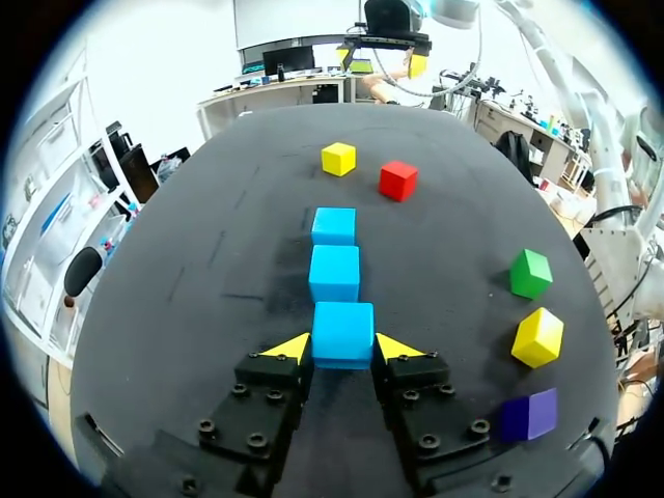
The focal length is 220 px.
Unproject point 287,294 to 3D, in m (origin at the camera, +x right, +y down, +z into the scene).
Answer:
(-0.040, 0.030, 0.156)

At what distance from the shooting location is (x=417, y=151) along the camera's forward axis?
1.020 ft

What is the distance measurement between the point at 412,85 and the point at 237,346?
2143 millimetres

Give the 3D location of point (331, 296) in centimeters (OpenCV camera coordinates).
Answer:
(-0.7, 2.7, 13.6)

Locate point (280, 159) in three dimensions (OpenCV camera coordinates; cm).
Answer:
(-9.3, -14.2, 29.8)

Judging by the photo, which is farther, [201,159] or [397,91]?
[397,91]

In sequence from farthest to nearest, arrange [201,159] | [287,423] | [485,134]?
[485,134], [201,159], [287,423]

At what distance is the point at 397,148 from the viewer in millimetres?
316

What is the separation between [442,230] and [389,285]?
0.280 feet

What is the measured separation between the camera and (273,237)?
194 mm

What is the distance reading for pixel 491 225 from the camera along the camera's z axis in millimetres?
202

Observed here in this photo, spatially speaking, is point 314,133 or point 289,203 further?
point 314,133

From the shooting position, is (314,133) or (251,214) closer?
(251,214)

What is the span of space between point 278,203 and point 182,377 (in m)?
0.192

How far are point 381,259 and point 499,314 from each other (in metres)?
0.111

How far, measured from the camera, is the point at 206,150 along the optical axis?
1.203 feet

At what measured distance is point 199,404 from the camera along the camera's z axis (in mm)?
97

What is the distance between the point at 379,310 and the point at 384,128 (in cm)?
38.5

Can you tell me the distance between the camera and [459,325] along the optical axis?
0.136 m

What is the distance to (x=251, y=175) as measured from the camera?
0.271 m

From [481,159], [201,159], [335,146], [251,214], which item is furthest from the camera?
[201,159]

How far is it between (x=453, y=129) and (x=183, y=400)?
65.5 cm

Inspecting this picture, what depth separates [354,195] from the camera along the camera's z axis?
0.757 ft
